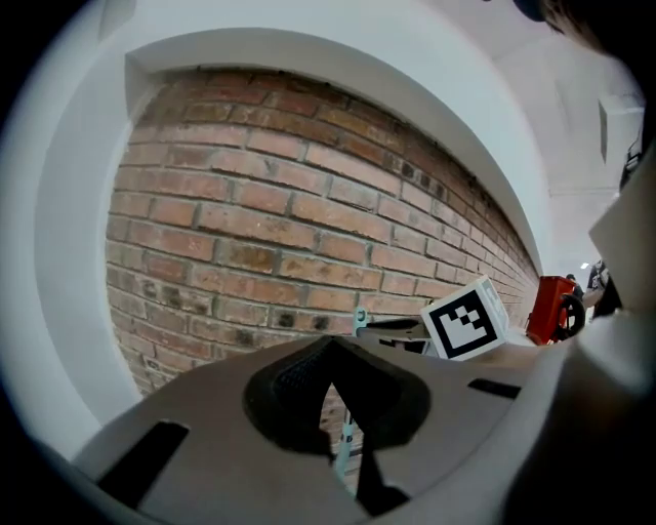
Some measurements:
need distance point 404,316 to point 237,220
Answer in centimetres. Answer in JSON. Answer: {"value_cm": 46.8}
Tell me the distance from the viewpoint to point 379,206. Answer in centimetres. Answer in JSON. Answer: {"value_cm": 33.3}
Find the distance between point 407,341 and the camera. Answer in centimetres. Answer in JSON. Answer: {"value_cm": 16.1}
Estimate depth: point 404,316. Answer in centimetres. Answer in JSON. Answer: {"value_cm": 39.7}
